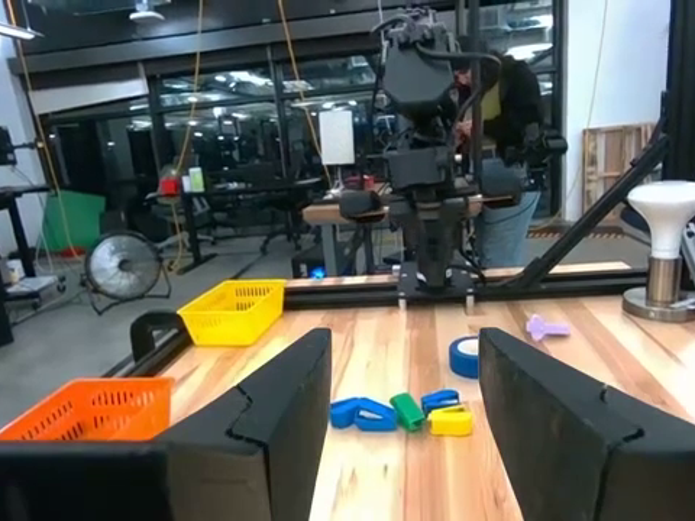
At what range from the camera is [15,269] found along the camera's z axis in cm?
379.0

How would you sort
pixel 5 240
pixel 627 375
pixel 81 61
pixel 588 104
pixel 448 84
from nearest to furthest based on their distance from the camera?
pixel 448 84 → pixel 627 375 → pixel 5 240 → pixel 588 104 → pixel 81 61

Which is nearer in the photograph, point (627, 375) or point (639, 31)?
point (627, 375)

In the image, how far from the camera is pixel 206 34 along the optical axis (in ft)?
15.09

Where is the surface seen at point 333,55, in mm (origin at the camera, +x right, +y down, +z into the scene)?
(-130, -2012, 4618)

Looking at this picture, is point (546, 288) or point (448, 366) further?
point (546, 288)

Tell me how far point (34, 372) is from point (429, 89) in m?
3.07

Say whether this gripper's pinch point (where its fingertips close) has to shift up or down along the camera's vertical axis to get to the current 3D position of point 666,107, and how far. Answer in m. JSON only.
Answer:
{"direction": "up", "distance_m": 0.239}

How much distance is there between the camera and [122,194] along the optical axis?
16.316 ft

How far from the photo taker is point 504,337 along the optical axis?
9.7 cm

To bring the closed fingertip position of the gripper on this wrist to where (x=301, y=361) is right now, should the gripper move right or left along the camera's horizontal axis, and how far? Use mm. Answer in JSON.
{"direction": "left", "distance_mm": 22}

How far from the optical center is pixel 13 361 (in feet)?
9.63

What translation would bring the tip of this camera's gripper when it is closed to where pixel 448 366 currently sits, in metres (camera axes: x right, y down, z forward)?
(0.104, 0.105, 0.437)

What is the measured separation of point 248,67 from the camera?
4.66 m

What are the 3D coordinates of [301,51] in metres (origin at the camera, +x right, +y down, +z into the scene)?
(-0.443, -2.054, 4.627)

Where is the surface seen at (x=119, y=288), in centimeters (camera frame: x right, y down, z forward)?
(-171.3, 21.3, 358.1)

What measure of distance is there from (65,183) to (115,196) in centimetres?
51.8

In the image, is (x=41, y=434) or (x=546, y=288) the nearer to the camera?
(x=41, y=434)

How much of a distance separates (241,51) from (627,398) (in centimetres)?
513.1

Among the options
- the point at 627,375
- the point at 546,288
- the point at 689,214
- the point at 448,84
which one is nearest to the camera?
the point at 448,84

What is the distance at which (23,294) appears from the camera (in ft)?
12.06

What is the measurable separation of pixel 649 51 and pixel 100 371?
197.13 inches

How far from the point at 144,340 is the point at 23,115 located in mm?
4986

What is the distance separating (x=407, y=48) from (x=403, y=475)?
0.38 meters

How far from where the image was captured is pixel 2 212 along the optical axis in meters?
3.86

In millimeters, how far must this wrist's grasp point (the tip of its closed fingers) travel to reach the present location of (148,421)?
387

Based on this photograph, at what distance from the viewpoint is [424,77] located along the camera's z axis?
0.43 metres
